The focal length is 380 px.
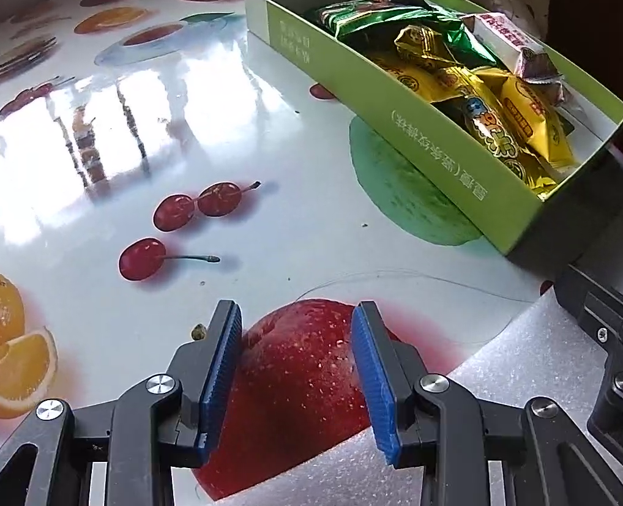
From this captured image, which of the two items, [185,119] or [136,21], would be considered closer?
[185,119]

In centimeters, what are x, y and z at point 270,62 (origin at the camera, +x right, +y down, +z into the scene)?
(-2.6, -12.3, 22.0)

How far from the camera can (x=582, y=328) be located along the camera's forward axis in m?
0.116

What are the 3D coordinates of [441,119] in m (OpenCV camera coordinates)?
(0.053, -0.053, 0.139)

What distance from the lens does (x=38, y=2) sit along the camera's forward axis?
13.87 inches

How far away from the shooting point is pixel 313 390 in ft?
0.387

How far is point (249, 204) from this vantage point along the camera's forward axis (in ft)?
0.514

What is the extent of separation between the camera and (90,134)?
18.0 cm

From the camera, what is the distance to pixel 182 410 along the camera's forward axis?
7.4cm

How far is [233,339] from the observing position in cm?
10.8

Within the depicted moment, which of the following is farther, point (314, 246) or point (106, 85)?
point (106, 85)

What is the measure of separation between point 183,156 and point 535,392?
0.182 meters

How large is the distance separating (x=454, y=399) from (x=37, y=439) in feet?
0.290

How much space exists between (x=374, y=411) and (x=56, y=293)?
0.128 metres

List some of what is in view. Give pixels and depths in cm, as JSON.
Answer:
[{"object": "table", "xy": [63, 150], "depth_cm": 17.3}]

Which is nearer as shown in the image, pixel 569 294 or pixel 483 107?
pixel 569 294

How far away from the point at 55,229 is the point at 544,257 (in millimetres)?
224

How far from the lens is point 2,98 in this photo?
0.681 feet
